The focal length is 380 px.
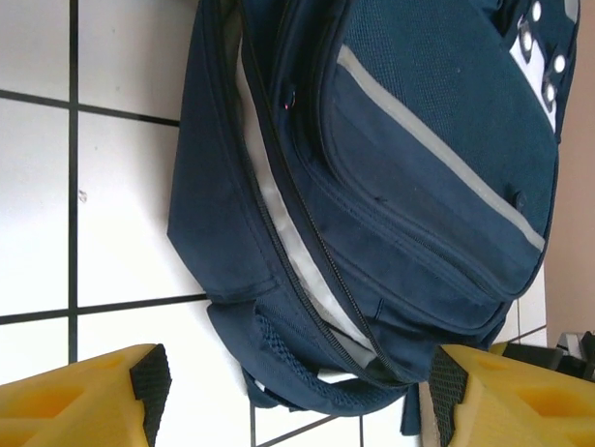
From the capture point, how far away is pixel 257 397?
0.236 m

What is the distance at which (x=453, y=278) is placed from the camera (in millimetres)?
238

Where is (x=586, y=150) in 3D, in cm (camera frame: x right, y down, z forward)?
(43.0, -10.9, 56.8)

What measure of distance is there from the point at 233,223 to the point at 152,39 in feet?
0.399

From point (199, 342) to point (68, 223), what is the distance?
0.095 m

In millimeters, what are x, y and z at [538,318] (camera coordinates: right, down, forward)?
(334, 132, 530)

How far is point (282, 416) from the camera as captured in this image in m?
0.252

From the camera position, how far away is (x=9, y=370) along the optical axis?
16.4 cm

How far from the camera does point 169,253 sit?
0.210 m

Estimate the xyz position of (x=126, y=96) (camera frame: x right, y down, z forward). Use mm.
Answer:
(-90, -67, 199)

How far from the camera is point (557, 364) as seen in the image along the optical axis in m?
0.283

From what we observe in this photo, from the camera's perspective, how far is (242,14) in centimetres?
16.3

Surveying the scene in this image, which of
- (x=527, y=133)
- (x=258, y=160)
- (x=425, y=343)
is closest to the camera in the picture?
(x=258, y=160)

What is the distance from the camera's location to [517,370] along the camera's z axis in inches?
2.99

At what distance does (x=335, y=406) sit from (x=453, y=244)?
112mm

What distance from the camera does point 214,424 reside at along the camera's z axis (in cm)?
22.2

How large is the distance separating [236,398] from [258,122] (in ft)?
0.546

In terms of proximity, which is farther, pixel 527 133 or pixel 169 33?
pixel 527 133

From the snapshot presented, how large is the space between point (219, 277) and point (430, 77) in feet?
0.517

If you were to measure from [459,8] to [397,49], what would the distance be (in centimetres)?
6.8

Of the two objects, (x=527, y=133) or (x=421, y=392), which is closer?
(x=527, y=133)

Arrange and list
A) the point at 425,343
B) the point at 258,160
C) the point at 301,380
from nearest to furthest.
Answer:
1. the point at 258,160
2. the point at 301,380
3. the point at 425,343
